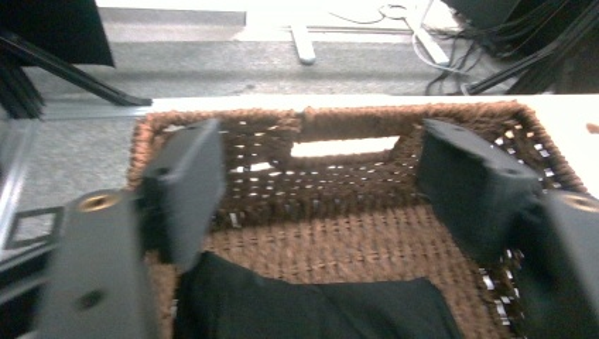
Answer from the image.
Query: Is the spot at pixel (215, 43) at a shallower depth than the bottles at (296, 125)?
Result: I can't tell, because I don't see any bottles.
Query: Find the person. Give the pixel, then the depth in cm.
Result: This image doesn't seem to have a person in it.
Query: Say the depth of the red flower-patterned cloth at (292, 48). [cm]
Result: There isn't a red flower-patterned cloth in this view.
